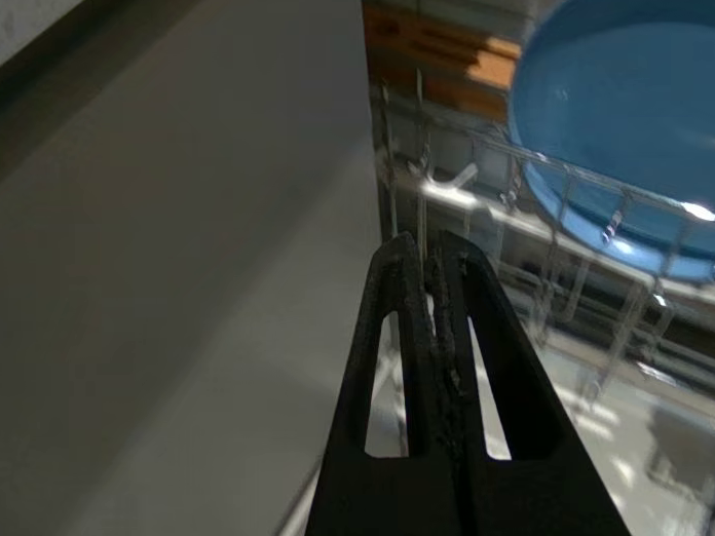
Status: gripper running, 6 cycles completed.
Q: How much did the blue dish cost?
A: Can't tell from the photo.
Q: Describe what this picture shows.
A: A black gripper points toward a metal wire rack holding a blue dish, with a plain grey panel on the left.
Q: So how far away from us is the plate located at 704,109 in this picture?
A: 0.406 meters
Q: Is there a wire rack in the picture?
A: Yes, there is a wire rack in the picture.
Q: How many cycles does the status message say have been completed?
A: The status message says 6 cycles have been completed.
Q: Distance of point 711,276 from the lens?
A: 0.417 meters
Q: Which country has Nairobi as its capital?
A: Nairobi is the capital of Kenya.
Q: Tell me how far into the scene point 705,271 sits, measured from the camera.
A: 0.420 meters
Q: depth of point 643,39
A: 0.399 meters
